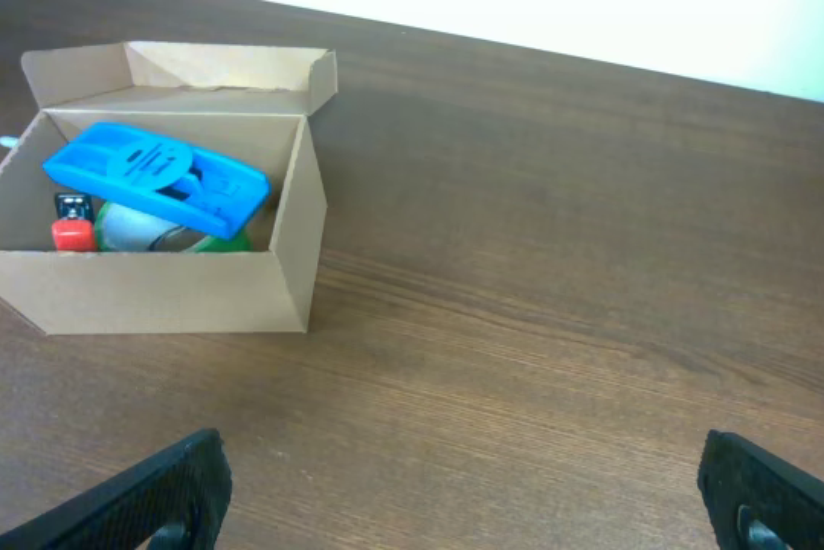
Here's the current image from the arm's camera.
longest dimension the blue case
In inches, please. 5.7 inches.
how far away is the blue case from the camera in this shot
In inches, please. 12.9 inches.
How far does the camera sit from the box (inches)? 12.3 inches.
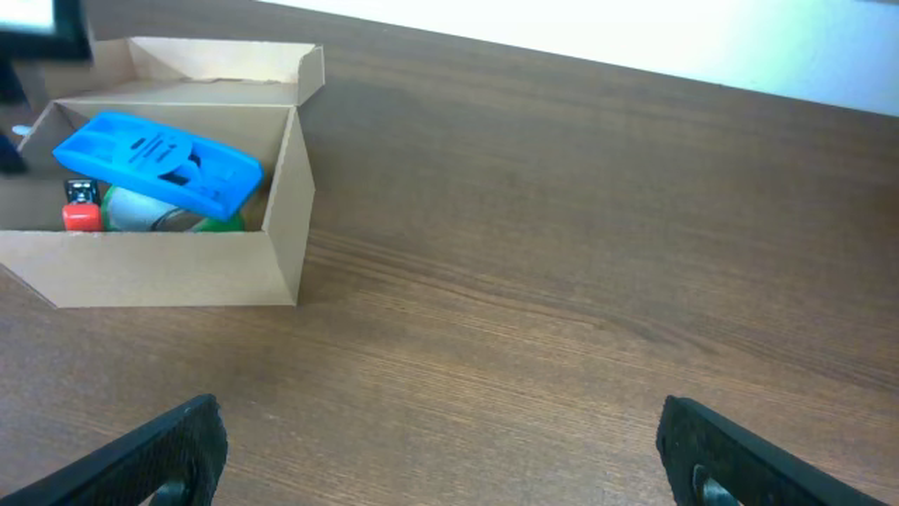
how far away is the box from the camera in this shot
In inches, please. 12.6 inches.
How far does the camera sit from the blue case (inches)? 13.1 inches.
